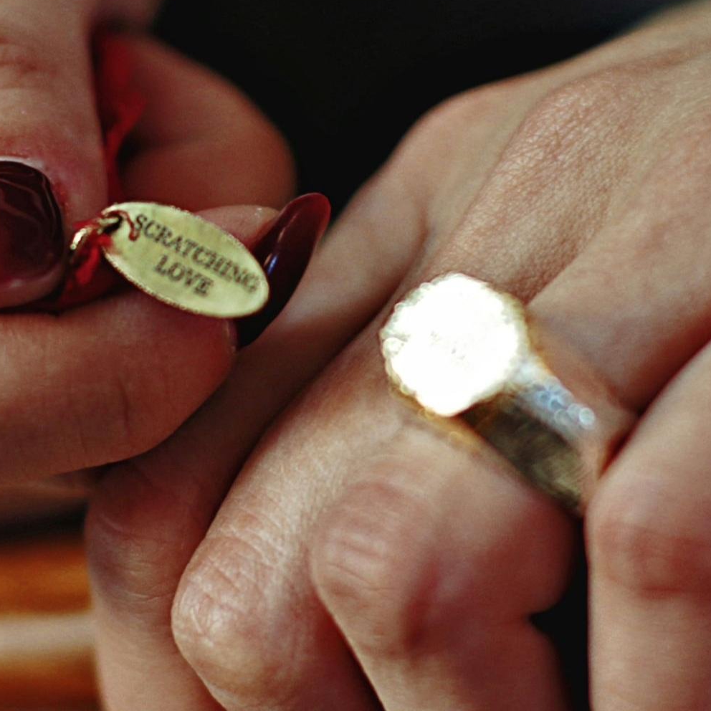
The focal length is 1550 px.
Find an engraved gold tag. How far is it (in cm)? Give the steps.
Location: (180, 258)
Endpoints: (95, 220), (266, 299)
Size in the image = √((266 - 95)² + (299 - 220)²) = 188 px
Physical size ≈ 1.6 cm
Distance = focal length × physical size / size in the image = 1550 × 1.6 / 188 = 13.2 cm
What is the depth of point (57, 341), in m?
0.136
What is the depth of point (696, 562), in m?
0.121
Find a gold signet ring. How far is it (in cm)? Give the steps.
Location: (504, 385)
Endpoints: (400, 302), (607, 464)
Size in the image = √((607 - 400)² + (464 - 302)²) = 263 px
Physical size ≈ 2.2 cm
Distance = focal length × physical size / size in the image = 1550 × 2.2 / 263 = 13.0 cm
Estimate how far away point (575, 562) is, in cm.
13.3
